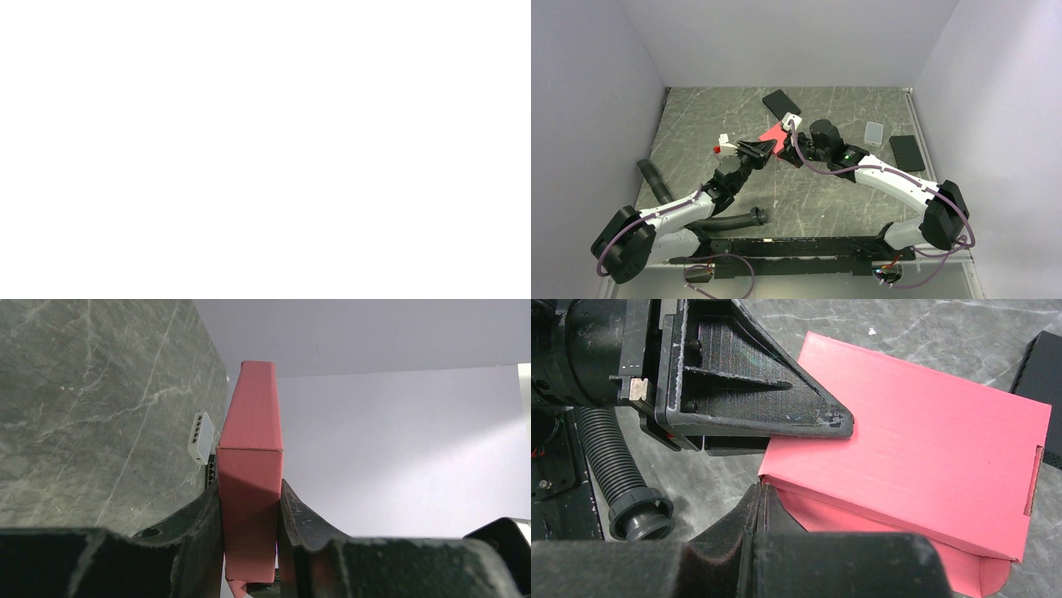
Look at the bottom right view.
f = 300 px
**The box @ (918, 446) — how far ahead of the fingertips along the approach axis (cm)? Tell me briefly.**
Roughly 1.3 centimetres ahead of the tips.

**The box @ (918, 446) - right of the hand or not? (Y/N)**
Y

